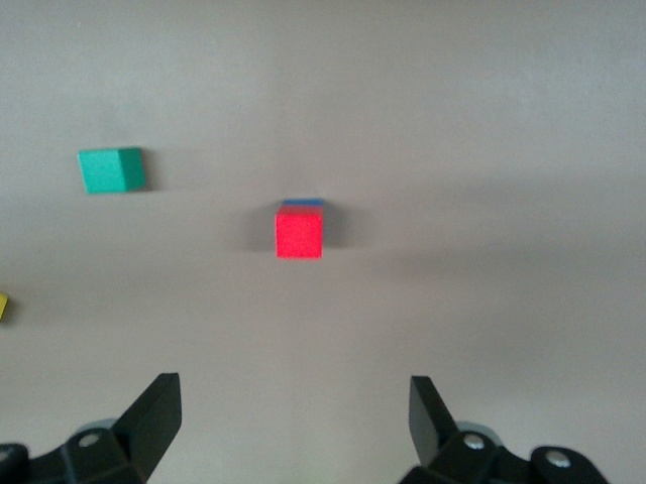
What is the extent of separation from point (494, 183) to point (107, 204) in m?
0.50

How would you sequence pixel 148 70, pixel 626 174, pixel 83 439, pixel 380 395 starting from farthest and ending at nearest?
1. pixel 380 395
2. pixel 626 174
3. pixel 148 70
4. pixel 83 439

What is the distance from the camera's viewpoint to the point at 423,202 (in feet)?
1.65

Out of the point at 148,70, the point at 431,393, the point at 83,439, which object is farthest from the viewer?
the point at 148,70

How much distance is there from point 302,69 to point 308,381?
0.43m

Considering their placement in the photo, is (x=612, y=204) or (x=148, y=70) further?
(x=612, y=204)

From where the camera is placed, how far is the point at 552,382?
0.58 meters

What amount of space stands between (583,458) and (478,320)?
19.00 inches

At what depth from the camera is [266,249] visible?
0.52 meters

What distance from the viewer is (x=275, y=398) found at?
1.941ft

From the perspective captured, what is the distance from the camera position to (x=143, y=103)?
47.0 cm

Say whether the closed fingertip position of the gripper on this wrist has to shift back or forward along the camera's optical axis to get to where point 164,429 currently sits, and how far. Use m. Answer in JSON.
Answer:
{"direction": "back", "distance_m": 0.029}

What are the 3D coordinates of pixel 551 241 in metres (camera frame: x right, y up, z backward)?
(0.301, 0.003, -0.517)

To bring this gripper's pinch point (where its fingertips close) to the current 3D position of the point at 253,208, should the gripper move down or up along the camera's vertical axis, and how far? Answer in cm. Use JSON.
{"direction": "up", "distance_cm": 10.6}

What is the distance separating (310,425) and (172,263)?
0.32 metres

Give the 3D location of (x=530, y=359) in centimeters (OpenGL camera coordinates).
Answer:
(30.1, -17.0, -56.9)

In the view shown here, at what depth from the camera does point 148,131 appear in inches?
18.87

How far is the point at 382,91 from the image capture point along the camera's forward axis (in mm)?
465

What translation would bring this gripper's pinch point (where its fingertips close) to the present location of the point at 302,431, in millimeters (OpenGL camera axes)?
(-26, -234, -444)

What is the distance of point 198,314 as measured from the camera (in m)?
0.55

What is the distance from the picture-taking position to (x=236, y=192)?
1.643 ft

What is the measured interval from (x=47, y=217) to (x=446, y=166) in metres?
0.52

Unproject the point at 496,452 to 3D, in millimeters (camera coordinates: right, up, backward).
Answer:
(45, -55, -102)

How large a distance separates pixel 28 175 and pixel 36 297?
6.81 inches

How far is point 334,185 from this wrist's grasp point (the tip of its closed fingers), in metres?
0.36

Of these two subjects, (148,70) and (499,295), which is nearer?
(148,70)
